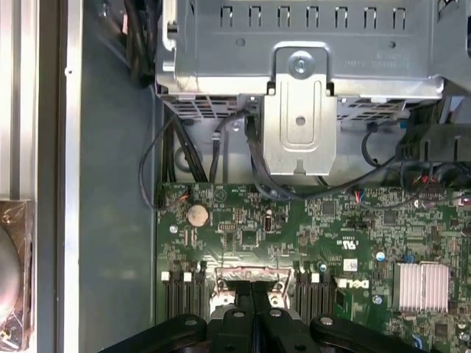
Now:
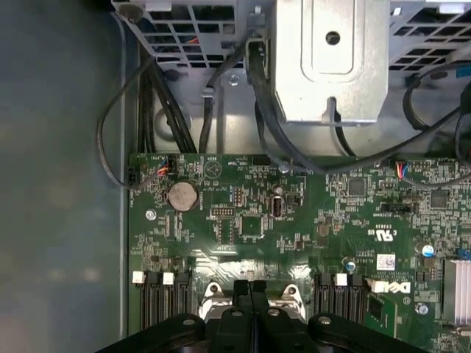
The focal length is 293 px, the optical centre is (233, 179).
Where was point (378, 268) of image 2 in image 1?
[344, 269]
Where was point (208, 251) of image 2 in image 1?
[216, 256]
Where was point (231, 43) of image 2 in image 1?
[234, 108]
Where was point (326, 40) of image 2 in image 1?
[296, 122]
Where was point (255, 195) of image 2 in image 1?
[251, 214]
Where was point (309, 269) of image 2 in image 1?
[293, 270]
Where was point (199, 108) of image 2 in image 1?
[209, 146]
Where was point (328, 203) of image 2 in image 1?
[307, 220]
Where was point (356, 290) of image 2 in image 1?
[326, 285]
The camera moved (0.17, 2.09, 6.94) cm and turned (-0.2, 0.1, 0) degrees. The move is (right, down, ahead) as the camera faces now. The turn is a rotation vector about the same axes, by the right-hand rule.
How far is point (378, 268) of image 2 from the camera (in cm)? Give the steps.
Same point in image 1: (344, 269)
Lens distortion: small
Without the rotation = (344, 269) rotated by (0.2, -0.1, 0) degrees = (343, 268)
Disparity in x = 343 - 378 = -35 px
Pixels from centre = 343 - 233 = 110 px
Depth = (focal length · move right - pixels from centre · move ahead) / disparity = (293 · 0.17 - 110 · 6.94) / (-35) = (49.81 - 763.4) / (-35) = -713.59 / (-35) = 20.4 cm
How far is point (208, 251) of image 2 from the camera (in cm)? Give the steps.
Same point in image 1: (216, 256)
Lens distortion: small
Without the rotation = (216, 256) rotated by (0.2, -0.1, 0) degrees = (216, 255)
Disparity in x = 216 - 208 = 8 px, too small to triangulate
Depth by eye ≈ 21.0 cm
